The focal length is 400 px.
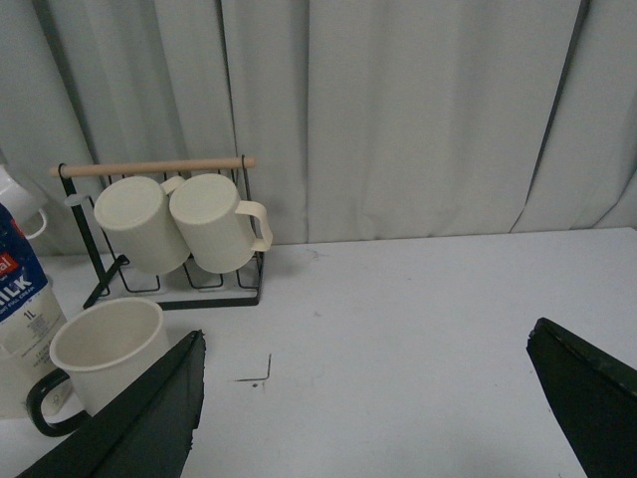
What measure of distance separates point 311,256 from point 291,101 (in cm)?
23.2

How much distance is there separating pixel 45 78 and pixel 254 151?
0.849 feet

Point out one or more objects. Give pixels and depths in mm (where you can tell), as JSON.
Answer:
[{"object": "milk", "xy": [23, 300], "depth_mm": 335}, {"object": "cup", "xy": [104, 358]}]

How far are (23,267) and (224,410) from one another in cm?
21.9

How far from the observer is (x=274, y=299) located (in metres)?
0.528

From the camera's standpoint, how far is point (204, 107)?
489 mm

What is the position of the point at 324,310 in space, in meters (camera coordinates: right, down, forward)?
(0.008, 0.085, 0.507)

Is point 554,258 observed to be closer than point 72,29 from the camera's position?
No

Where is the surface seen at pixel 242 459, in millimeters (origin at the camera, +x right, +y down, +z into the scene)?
(-66, 186, 340)

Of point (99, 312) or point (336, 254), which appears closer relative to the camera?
point (99, 312)

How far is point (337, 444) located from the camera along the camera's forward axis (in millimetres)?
350

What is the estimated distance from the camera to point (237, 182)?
1.637 feet

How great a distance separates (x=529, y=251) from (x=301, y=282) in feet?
1.179

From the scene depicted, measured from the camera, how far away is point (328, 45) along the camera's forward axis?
467 mm

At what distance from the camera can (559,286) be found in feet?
1.763

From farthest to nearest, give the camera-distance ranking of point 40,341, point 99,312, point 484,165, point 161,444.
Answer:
point 484,165 > point 99,312 > point 40,341 > point 161,444

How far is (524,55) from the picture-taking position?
19.28 inches

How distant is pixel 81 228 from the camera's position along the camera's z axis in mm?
497
